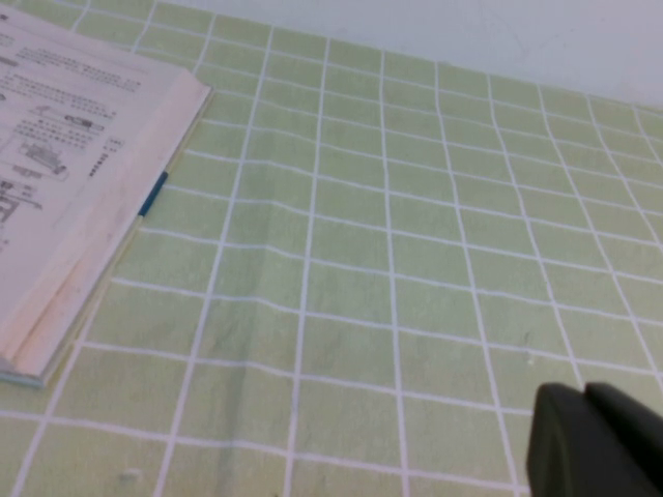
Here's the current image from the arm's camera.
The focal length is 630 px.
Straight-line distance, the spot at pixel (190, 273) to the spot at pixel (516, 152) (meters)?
I get 0.287 meters.
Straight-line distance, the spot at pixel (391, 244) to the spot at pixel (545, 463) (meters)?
I get 0.267 meters.
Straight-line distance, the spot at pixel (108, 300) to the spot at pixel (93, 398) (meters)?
I get 0.054 meters.
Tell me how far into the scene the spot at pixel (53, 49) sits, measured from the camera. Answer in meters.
It's roughly 0.415 meters from the lens.
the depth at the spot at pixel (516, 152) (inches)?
Around 19.1 inches.
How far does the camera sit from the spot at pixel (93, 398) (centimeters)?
Around 25.8 centimeters.
